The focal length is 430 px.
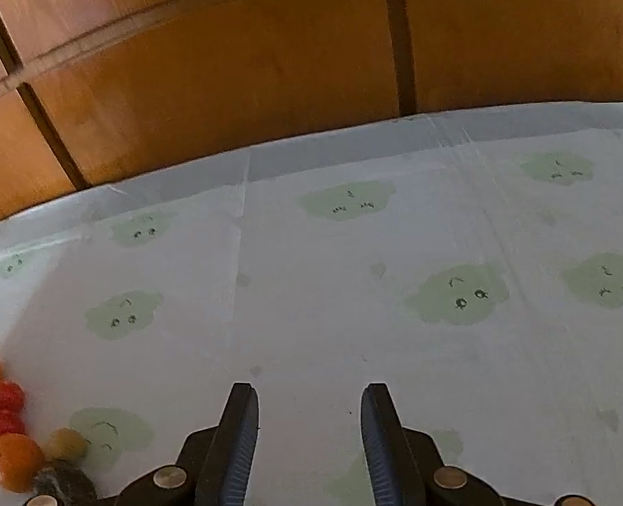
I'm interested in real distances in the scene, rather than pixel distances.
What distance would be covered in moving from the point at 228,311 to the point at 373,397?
0.20 metres

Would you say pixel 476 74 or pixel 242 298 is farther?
pixel 476 74

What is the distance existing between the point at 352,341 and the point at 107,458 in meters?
0.17

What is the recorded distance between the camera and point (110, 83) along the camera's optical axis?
1.284 feet

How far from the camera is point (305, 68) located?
404mm

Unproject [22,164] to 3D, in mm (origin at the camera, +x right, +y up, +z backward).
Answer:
(-354, 115, -437)

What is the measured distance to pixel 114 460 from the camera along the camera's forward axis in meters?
0.22

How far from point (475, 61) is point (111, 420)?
46.1 cm

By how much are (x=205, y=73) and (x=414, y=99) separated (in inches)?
8.61

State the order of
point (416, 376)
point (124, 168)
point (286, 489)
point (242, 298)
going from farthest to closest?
point (124, 168) → point (242, 298) → point (416, 376) → point (286, 489)

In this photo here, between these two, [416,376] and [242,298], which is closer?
[416,376]

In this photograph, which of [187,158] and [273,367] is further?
[187,158]

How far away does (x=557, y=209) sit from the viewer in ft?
0.99

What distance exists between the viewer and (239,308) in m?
0.29

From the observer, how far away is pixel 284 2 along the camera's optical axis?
1.166ft

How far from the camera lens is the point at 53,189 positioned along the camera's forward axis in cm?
46.9

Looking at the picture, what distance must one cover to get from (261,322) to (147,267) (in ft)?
0.40

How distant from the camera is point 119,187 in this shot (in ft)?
1.43

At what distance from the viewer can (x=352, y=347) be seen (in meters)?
0.25

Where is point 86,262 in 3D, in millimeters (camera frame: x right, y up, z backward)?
(-206, -7, -357)

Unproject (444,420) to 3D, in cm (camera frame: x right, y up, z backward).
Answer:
(7.1, -8.8, -20.9)

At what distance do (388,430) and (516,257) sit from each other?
0.22 meters

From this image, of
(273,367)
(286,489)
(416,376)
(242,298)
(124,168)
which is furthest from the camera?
(124,168)
